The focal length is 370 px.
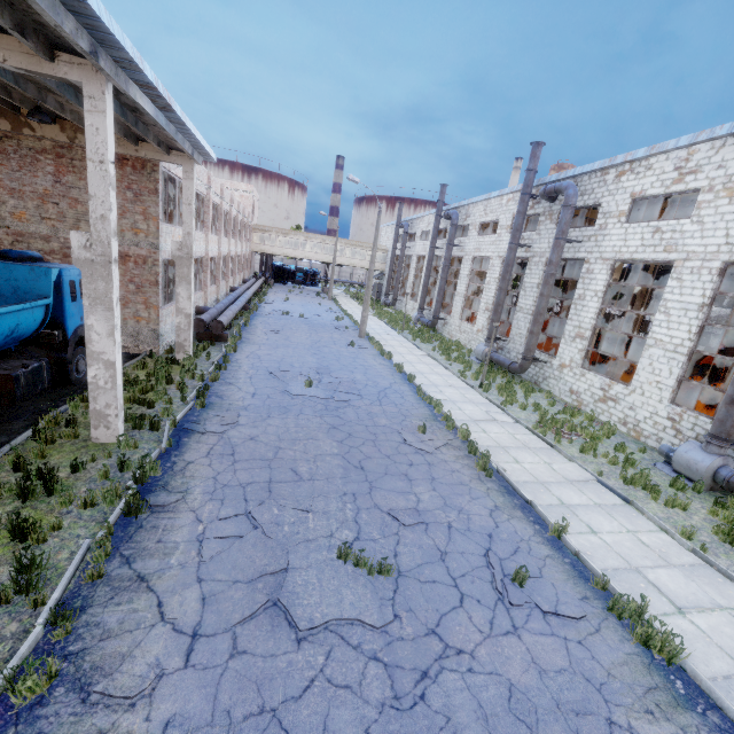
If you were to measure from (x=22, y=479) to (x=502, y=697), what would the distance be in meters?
9.24

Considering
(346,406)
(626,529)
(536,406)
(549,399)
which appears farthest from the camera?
(549,399)

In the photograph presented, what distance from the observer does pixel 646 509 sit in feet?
30.9

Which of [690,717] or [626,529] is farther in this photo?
[626,529]

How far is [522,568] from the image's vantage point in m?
6.56

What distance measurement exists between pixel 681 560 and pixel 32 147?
22.9 meters

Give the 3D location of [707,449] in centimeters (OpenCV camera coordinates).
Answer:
(1039, 251, 1122)

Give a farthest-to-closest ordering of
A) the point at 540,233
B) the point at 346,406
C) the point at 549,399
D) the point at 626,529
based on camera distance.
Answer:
1. the point at 540,233
2. the point at 549,399
3. the point at 346,406
4. the point at 626,529

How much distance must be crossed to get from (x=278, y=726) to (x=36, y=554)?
4641 millimetres

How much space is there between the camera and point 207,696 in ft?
14.1

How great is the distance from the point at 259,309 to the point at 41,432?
79.5 feet

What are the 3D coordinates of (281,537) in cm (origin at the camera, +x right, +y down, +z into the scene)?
(-159, 318, 684)

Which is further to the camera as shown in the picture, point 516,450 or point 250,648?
point 516,450

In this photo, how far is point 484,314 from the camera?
1049 inches

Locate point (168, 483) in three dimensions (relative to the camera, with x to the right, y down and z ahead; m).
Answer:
(-4.24, 2.48, 7.82)

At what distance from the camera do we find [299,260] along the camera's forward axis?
2923 inches

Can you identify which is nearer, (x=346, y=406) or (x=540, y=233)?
(x=346, y=406)

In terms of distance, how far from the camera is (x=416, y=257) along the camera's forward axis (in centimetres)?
4188

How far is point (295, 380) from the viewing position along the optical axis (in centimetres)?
1546

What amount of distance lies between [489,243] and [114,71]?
2447 centimetres

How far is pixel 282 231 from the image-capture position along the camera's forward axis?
1999 inches

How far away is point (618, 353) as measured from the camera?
22.6m

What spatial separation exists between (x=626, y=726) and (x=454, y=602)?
2413 mm
